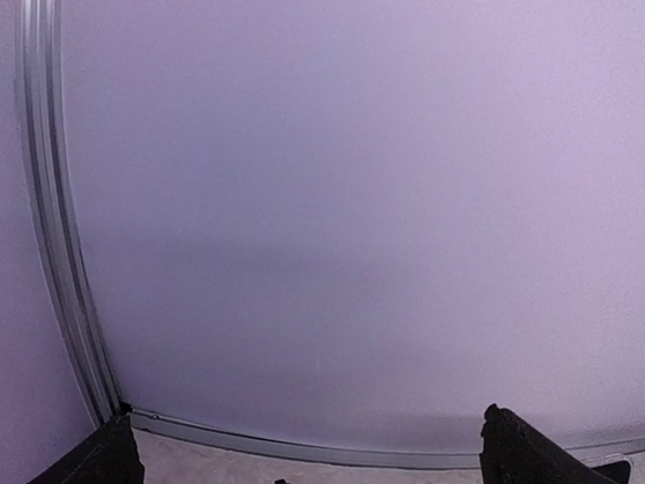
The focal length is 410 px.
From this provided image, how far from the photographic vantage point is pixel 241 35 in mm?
267

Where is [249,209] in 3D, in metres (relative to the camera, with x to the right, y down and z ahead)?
(-0.058, -0.026, 0.322)

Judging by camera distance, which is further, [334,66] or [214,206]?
[214,206]

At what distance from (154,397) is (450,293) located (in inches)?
14.04

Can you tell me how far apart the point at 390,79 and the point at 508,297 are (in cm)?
20.9

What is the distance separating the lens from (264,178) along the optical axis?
0.310 metres

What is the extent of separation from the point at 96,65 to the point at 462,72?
11.39 inches

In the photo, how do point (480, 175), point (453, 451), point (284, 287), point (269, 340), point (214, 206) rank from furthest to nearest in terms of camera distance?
1. point (453, 451)
2. point (269, 340)
3. point (284, 287)
4. point (214, 206)
5. point (480, 175)

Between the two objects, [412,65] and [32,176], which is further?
[32,176]

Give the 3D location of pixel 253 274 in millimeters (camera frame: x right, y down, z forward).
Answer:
(-59, 28, 346)

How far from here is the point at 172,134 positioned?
301 mm

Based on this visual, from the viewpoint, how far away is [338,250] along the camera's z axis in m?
0.329

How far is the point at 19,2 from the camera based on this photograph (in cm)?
23.3

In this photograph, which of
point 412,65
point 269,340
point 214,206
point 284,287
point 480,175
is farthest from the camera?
point 269,340

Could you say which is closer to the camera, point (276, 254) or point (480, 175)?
point (480, 175)

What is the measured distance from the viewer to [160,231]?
337 millimetres

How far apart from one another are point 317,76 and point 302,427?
1.170 ft

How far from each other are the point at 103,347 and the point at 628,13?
61.1cm

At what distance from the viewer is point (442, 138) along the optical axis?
28.6 centimetres

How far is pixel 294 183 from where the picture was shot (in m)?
0.310

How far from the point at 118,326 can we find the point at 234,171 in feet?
0.735

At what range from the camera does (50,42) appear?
0.869 ft

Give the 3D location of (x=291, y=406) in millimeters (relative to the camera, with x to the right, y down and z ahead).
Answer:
(-31, 174, 408)
